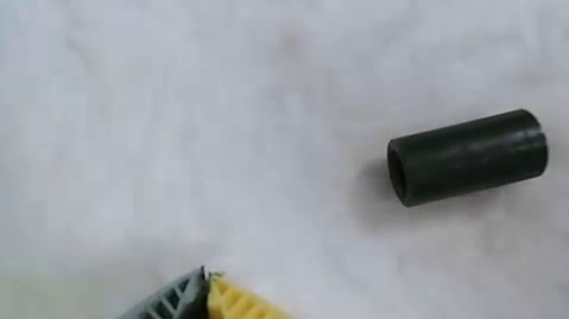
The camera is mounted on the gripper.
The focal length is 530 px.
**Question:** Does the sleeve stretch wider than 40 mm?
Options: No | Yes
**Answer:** No

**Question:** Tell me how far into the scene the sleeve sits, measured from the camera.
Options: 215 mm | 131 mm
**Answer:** 131 mm

